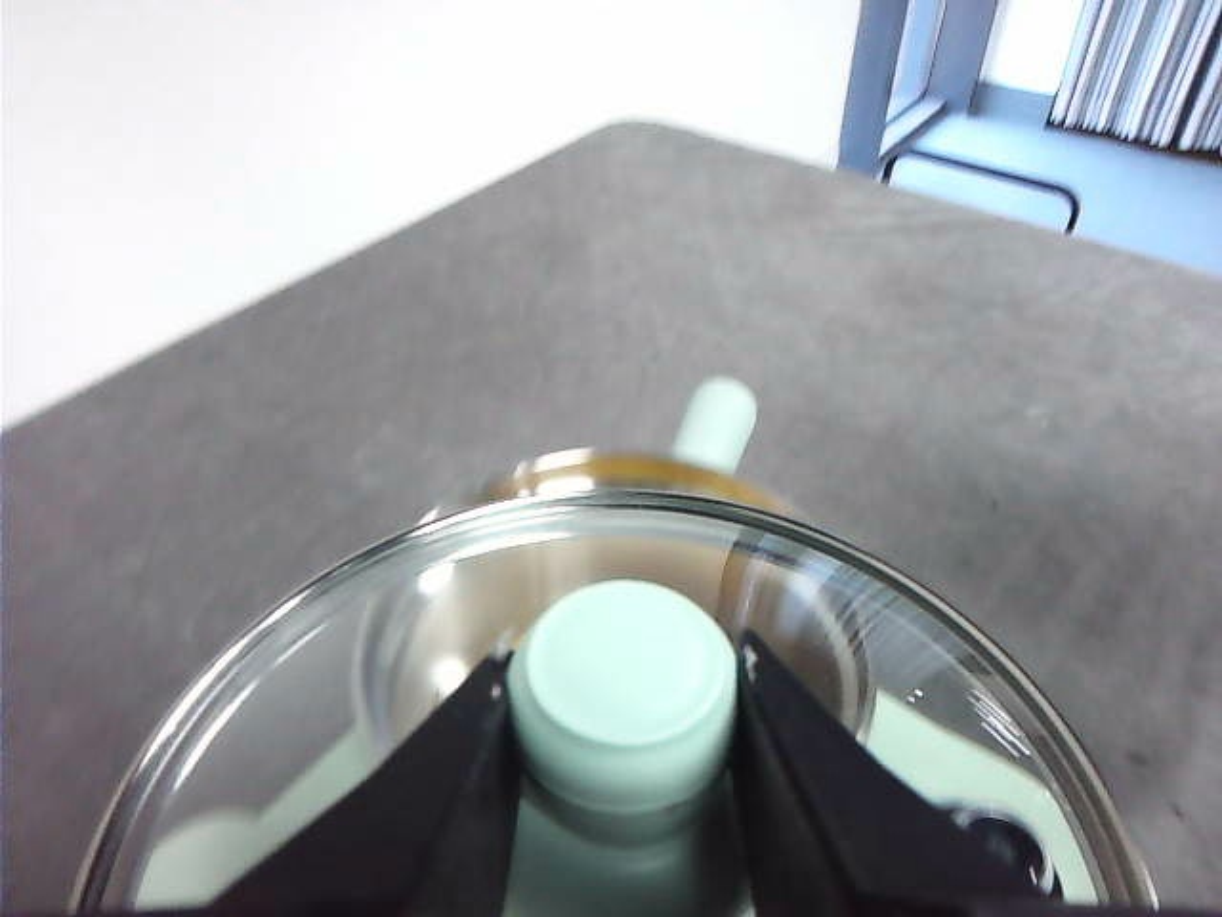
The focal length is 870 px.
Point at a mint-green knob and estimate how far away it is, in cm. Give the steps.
Location: (621, 677)
Opposite edges: (621, 581), (621, 814)
Size in pixels = 814 - 581 = 233 px
Physical size ~ 3.0 cm
Distance from the camera = focal length * physical size / size in pixels = 870 * 3.0 / 233 = 11.2 cm
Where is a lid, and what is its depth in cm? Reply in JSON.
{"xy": [325, 686], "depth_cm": 16.2}
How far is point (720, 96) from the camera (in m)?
1.130
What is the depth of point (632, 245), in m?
0.750
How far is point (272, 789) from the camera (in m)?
0.150
